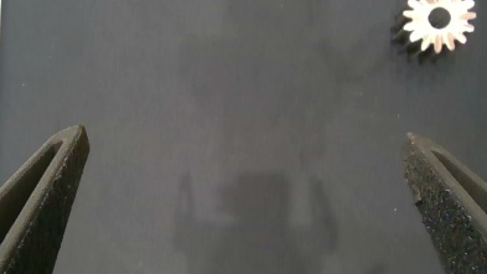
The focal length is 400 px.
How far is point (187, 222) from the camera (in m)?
0.347
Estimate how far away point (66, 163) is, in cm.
10.8
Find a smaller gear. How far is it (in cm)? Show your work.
Location: (435, 25)
Opposite edges: (402, 16), (469, 20)
Span in the image = √((469 − 402)² + (20 − 16)²) = 67 px
True span ≈ 4.7 cm
Depth = focal length × true span / span in the image = 400 × 4.7 / 67 = 28.1 cm
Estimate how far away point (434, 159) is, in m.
0.110
